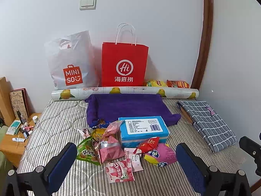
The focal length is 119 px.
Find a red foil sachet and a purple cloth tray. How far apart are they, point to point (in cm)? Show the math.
Red foil sachet: at (148, 144), depth ≈ 30.5 cm
Purple cloth tray: at (129, 108), depth ≈ 54.1 cm
Difference in the image plane ≈ 10.8 cm
Depth difference = 54.1 - 30.5 = 23.6 cm
Distance = √(difference in the image plane² + depth difference²) = √(10.8² + 23.6²) = 26.0 cm
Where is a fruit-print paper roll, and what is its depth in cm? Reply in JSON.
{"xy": [125, 92], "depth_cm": 58.3}
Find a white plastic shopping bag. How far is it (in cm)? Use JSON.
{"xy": [71, 62], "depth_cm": 46.9}
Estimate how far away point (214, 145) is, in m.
0.349
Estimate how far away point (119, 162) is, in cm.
29.3
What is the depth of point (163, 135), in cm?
36.1
